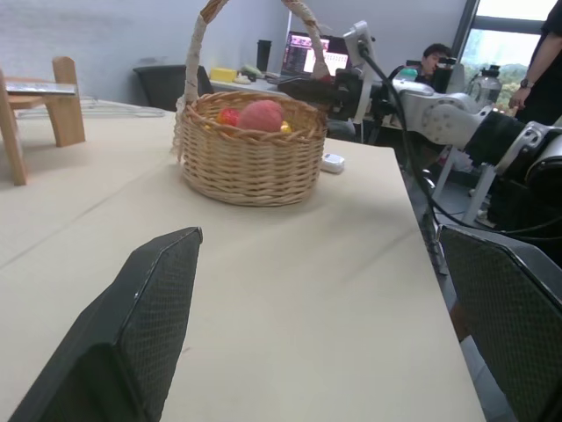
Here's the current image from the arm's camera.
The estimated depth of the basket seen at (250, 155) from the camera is 14.6 in.
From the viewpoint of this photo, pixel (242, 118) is 16.7 in away.
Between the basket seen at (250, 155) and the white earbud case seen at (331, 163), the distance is 8.7 in.
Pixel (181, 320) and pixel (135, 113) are 30.0 in apart.
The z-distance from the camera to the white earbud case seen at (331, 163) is 22.0 in.
